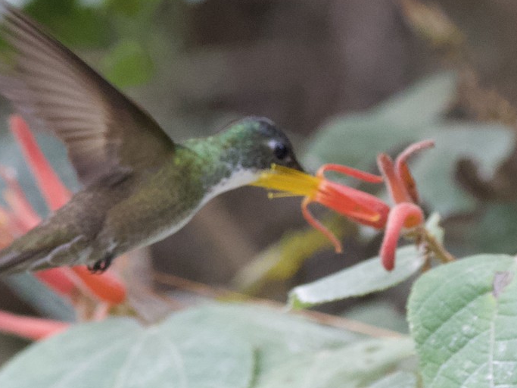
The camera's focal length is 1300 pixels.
Prompt: Looking at this photo, what's the depth of the thin twig at (274, 305)?
Response: approximately 30.1 centimetres

